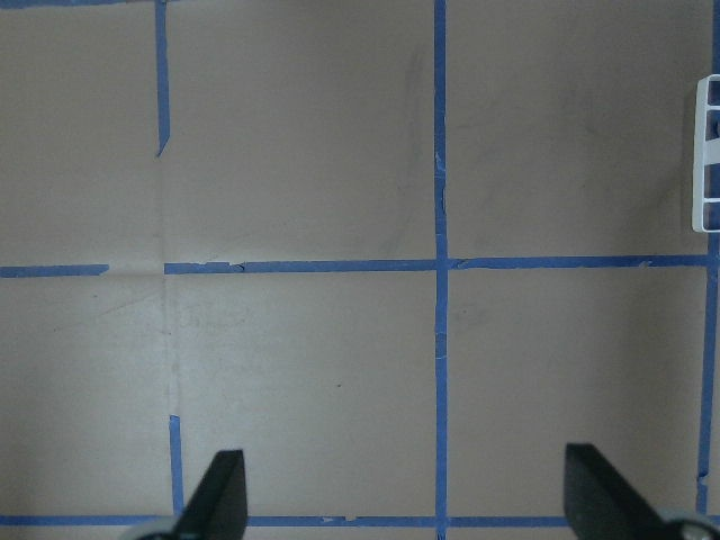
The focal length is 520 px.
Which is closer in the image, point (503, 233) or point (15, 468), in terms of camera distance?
point (503, 233)

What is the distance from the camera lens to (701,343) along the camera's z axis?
465mm

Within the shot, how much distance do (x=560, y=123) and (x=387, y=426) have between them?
0.313 metres

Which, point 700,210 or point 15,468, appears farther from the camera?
point 15,468

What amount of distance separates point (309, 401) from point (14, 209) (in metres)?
0.322

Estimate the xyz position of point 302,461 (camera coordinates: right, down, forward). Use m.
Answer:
(-0.060, 0.182, 0.484)

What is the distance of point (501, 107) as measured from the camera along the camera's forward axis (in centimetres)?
45.4

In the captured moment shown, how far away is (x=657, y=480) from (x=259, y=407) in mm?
373

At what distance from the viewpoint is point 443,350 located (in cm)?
47.2

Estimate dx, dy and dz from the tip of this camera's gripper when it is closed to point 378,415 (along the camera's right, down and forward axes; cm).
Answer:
(0.0, 7.7, 31.9)

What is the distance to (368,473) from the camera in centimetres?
48.3

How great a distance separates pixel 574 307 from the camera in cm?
46.6

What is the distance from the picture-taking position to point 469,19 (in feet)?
1.470

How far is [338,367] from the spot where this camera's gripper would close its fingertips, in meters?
0.320

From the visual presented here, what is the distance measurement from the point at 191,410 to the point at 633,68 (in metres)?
0.499

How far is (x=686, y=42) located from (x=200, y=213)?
0.449 m

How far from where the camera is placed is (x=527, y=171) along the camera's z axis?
18.02 inches

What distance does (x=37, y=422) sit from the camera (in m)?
0.488

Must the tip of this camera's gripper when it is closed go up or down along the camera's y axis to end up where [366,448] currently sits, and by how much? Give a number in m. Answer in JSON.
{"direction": "down", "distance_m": 0.108}

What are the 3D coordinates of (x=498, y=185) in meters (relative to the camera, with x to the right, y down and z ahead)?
(0.117, -0.072, 0.459)

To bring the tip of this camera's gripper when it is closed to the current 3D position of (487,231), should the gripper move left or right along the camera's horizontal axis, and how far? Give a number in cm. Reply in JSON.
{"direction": "right", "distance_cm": 9.7}

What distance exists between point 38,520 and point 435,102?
541mm

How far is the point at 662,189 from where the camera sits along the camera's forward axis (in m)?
0.455

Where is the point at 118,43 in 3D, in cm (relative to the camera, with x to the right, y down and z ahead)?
(-21.9, -19.7, 45.8)
